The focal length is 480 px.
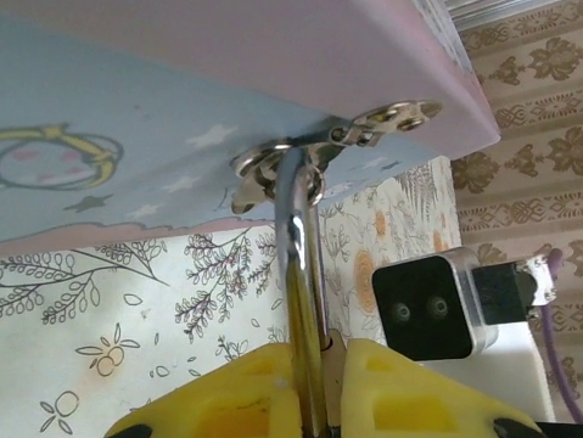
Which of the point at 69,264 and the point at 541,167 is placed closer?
the point at 69,264

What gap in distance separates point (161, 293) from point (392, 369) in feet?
0.289

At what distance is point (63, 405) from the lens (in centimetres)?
11.5

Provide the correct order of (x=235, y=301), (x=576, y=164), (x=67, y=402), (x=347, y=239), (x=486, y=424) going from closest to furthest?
(x=486, y=424), (x=67, y=402), (x=235, y=301), (x=347, y=239), (x=576, y=164)

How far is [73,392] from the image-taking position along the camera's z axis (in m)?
0.118

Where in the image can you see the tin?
[102,84]

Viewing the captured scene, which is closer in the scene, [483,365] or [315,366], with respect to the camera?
[315,366]

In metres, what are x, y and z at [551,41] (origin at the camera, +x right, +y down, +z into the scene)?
(0.376, -0.255, 0.650)

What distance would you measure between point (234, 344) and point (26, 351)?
0.253 ft

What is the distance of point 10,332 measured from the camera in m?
0.107

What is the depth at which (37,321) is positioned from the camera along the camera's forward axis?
0.369ft

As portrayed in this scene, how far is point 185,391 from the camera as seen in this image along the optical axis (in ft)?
0.247

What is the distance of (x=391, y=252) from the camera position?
0.348 meters

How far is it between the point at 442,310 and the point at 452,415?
124mm

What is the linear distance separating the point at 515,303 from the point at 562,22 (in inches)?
25.35

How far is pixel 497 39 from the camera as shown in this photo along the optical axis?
27.21 inches

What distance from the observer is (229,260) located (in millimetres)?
178

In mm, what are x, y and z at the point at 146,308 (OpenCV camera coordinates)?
(-42, 26, 141)
